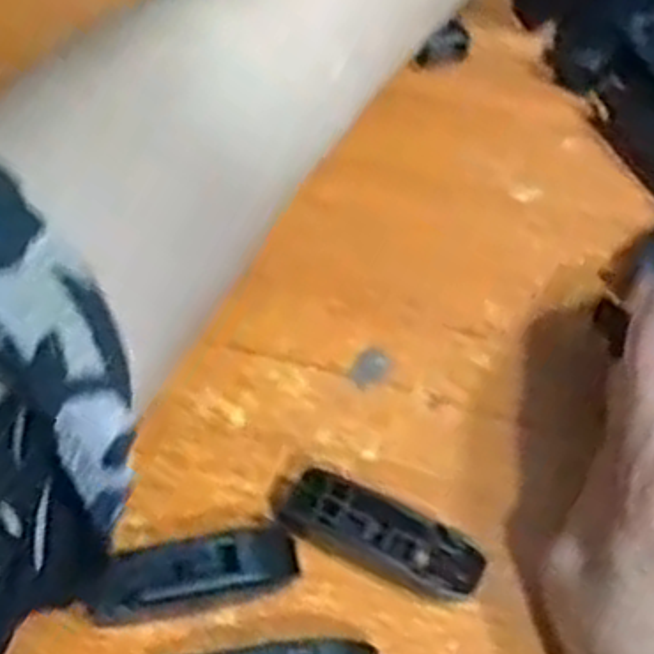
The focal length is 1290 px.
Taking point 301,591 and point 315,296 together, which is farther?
point 315,296

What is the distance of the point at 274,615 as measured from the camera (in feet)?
1.110

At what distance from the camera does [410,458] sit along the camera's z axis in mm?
363

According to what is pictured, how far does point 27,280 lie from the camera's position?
0.243 meters

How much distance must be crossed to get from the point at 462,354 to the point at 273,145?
0.338 ft

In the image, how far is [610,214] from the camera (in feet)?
1.328

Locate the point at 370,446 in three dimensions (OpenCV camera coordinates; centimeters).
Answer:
(1.2, 3.4, 36.5)

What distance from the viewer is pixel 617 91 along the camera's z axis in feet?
1.362

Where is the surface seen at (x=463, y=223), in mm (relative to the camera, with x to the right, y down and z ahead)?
(42, -32, 401)

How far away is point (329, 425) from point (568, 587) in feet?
0.291

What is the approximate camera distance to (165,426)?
1.208 feet

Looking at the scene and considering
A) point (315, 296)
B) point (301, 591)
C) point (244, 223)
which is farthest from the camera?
point (315, 296)

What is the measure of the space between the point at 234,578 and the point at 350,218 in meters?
0.125

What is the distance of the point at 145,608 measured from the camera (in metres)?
0.337

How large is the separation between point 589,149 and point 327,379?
0.390 feet

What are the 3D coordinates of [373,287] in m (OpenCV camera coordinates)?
(0.014, -0.012, 0.391)

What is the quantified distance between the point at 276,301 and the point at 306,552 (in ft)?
0.273

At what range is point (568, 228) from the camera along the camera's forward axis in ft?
1.318

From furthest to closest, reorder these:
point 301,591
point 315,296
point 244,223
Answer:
point 315,296, point 301,591, point 244,223

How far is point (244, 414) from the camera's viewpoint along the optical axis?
0.368 meters

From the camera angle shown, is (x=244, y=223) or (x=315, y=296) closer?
(x=244, y=223)

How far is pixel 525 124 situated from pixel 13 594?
0.799 feet
